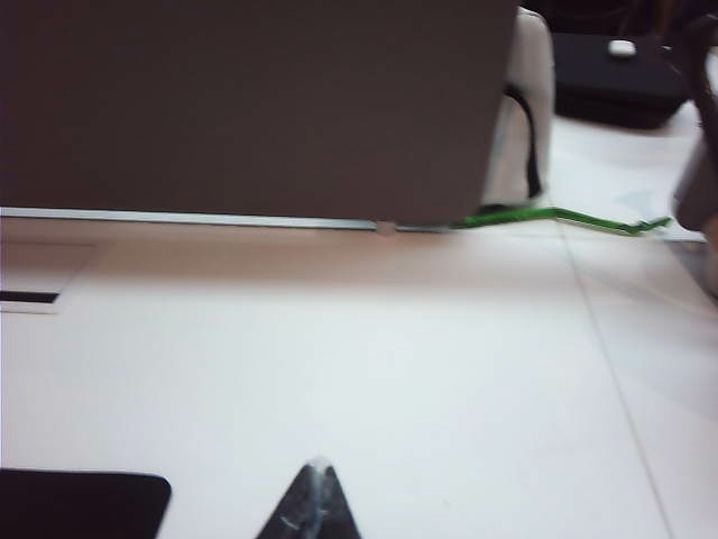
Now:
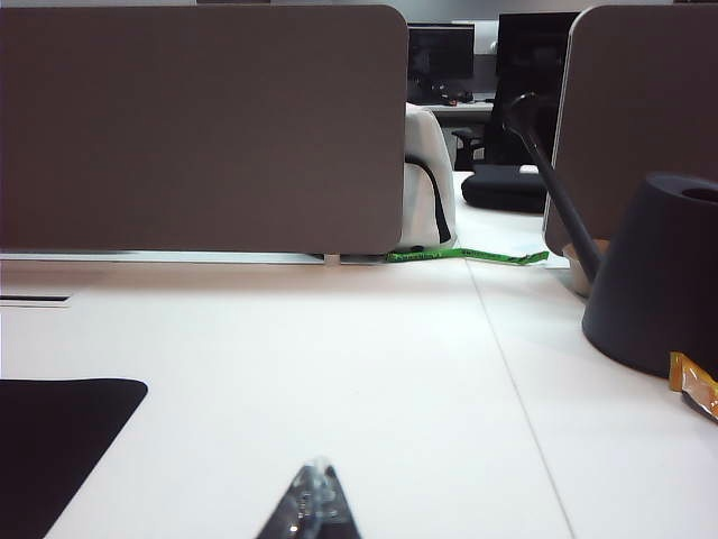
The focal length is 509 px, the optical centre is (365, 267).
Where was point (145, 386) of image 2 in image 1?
[168, 487]
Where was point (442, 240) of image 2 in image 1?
[529, 195]
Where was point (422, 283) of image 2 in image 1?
[507, 272]
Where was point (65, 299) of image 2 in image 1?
[54, 298]
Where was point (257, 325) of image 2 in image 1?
[303, 354]
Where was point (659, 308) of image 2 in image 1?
out of view
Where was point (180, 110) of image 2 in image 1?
[173, 28]
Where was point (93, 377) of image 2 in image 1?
[100, 467]
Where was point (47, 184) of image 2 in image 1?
[7, 128]
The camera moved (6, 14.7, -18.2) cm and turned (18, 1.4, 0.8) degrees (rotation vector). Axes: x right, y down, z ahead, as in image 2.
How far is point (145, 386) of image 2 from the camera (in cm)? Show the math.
In image 1: (168, 487)
Lens distortion: small
Corrected for the turn = (168, 487) rotated by (-18, -1.4, -0.8) degrees = (112, 724)
Shift in y = 724 - 386 = 338 px
Pixels from centre = 724 - 267 = 457 px
Depth = (focal length × move down - pixels from centre × move ahead) / shift = (509 × 14.7 - 457 × (-18.2)) / 338 = (7482.3 - (-8317.4)) / 338 = 15799.7 / 338 = 46.7 cm
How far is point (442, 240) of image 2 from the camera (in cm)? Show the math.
In image 1: (529, 195)
Lens distortion: small
Corrected for the turn = (529, 195) rotated by (-18, -1.4, -0.8) degrees = (516, 354)
Shift in y = 354 - 240 = 114 px
Pixels from centre = 354 - 267 = 87 px
Depth = (focal length × move down - pixels from centre × move ahead) / shift = (509 × 14.7 - 87 × (-18.2)) / 114 = (7482.3 - (-1583.4)) / 114 = 9065.7 / 114 = 79.5 cm
